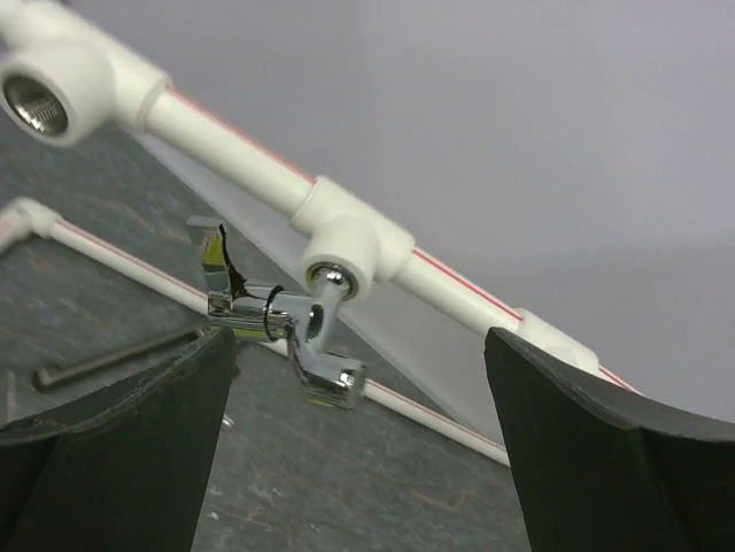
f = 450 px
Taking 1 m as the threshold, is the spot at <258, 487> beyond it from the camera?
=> no
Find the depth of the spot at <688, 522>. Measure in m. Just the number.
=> 0.061
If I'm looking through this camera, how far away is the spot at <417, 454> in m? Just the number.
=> 0.670
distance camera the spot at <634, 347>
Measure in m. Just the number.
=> 0.612
